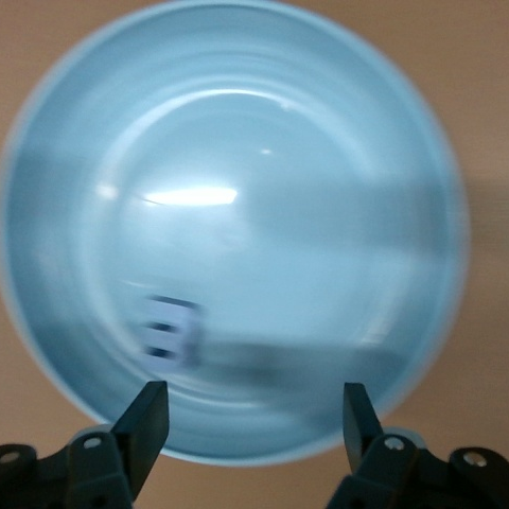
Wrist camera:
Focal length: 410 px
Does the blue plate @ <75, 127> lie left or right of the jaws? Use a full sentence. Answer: From the hand's current position, the blue plate @ <75, 127> is to the left.
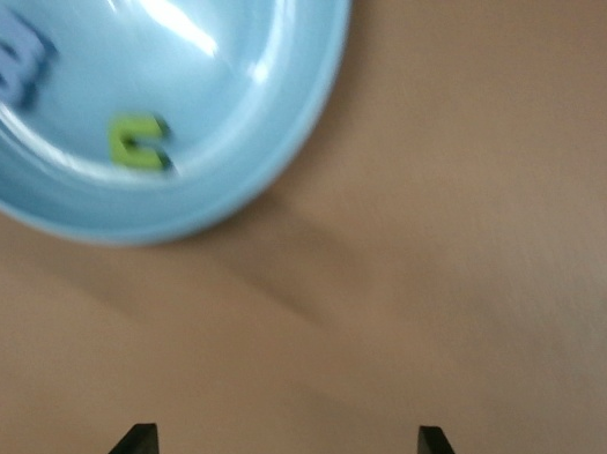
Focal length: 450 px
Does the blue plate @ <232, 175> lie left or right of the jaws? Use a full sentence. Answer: From the hand's current position, the blue plate @ <232, 175> is to the left.
